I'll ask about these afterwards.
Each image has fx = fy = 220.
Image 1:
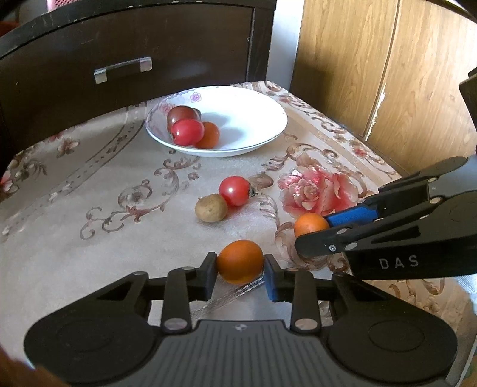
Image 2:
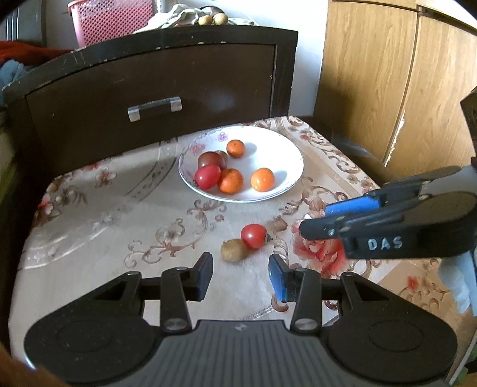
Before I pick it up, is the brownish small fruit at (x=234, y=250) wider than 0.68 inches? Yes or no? yes
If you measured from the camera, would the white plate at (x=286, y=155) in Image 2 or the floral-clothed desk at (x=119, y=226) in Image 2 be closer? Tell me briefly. The floral-clothed desk, it seems.
